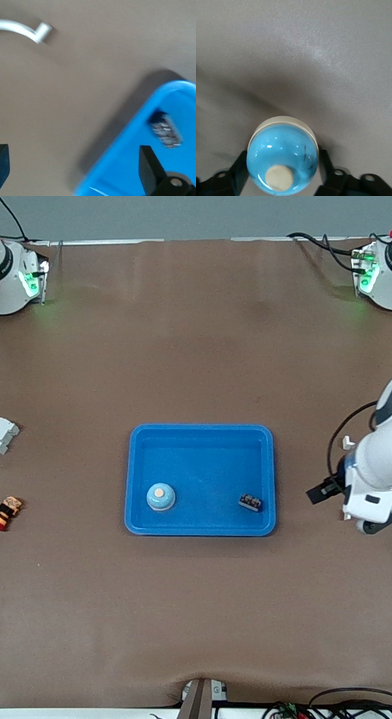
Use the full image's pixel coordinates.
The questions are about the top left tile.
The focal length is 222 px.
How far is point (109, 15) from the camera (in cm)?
28.8
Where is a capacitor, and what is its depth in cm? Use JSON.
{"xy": [164, 130], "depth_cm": 30.2}
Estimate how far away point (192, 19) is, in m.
0.286
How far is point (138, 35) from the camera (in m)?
0.294
